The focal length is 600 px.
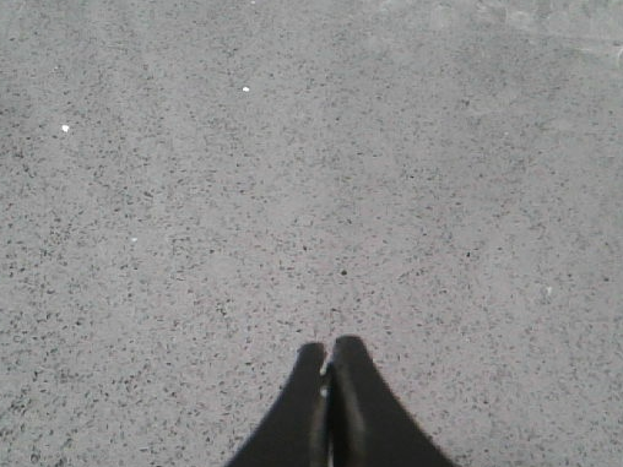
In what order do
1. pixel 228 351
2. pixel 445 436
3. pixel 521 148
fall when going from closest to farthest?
1. pixel 445 436
2. pixel 228 351
3. pixel 521 148

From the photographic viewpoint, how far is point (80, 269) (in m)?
0.328

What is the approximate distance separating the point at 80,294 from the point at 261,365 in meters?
0.103

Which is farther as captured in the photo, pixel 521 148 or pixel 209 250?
pixel 521 148

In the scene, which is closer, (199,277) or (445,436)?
(445,436)

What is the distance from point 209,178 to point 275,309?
102 mm

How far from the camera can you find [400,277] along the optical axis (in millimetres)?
333

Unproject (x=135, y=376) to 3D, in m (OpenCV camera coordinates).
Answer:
(-0.083, 0.068, 0.292)

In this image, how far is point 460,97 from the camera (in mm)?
433

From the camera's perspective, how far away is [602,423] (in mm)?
288

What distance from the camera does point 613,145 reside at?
40.8 centimetres

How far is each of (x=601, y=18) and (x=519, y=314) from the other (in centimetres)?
32.0

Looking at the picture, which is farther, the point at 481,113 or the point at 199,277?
the point at 481,113

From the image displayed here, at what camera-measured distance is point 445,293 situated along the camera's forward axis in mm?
329

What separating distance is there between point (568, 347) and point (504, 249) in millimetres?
65

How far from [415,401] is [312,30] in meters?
0.309

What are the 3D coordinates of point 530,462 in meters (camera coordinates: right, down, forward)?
(0.099, 0.104, 0.275)

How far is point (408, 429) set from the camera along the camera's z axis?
0.270 ft

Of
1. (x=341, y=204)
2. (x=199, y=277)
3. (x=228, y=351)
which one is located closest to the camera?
(x=228, y=351)

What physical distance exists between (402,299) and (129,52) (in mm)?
276

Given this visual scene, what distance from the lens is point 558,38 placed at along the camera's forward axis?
484 millimetres

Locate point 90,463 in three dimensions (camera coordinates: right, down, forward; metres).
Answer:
(-0.095, 0.099, 0.267)

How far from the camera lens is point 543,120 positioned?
16.57 inches
